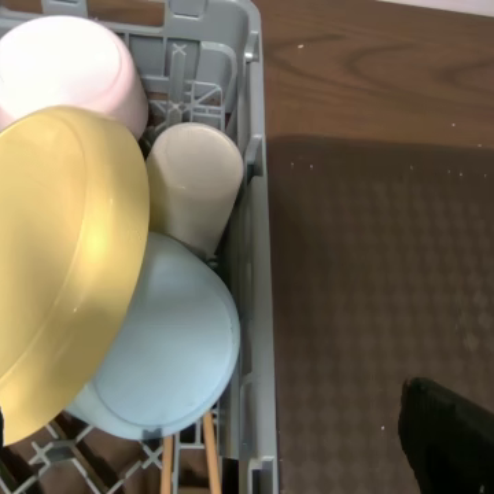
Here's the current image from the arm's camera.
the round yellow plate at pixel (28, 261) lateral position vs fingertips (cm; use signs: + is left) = 7.3
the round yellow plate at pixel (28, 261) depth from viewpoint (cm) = 19.6
